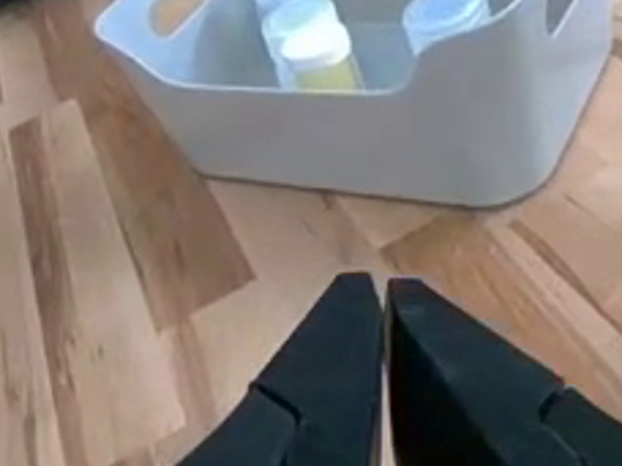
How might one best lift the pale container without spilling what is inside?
Hold it by the openings at both ends and keep it level while lifting.
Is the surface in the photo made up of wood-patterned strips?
Yes, it is.
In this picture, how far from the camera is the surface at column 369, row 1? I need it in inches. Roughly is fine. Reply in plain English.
It's roughly 18 in from the lens.
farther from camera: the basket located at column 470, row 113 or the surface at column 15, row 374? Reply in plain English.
The surface at column 15, row 374 is deeper.
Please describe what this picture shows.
A pale grey container holding a few white-topped items stands on a wood-patterned surface, with dark gripper fingers in the foreground.
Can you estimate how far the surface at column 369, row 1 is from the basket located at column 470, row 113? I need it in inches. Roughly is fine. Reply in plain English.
It's about 7 in.
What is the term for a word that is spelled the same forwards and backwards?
Such a word is called a palindrome.
